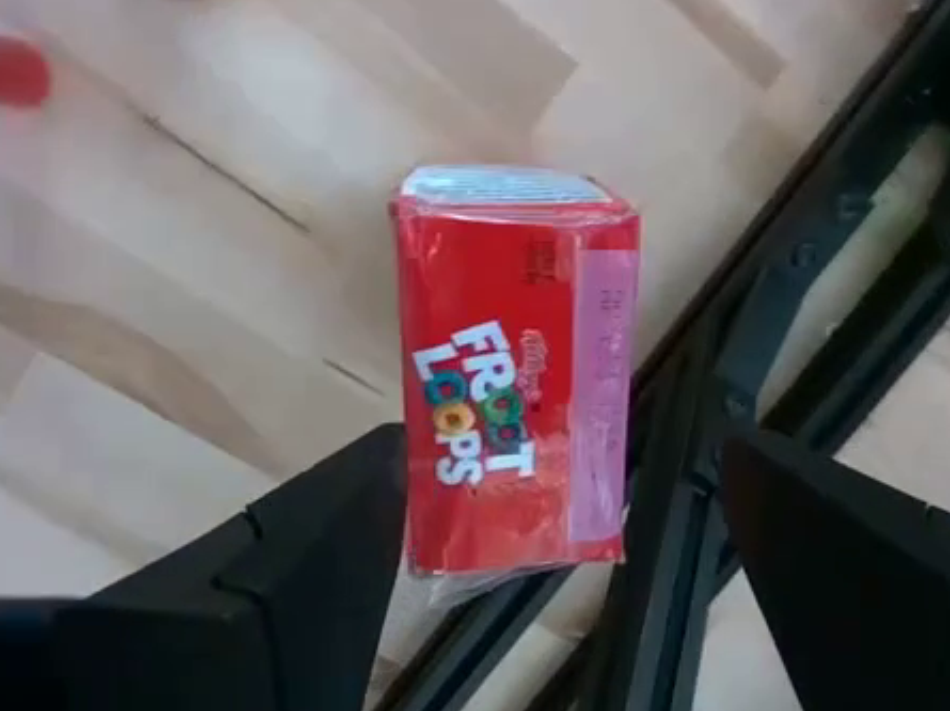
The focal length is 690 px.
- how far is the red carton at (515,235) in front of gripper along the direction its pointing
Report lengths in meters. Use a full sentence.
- The forward distance from the fingertips along the tool axis to the red carton at (515,235) is 0.015m.
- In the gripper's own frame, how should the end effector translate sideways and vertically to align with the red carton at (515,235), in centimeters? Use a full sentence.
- The alignment correction needed for the red carton at (515,235) in the gripper frame is 1.0cm to the left and 3.3cm up.
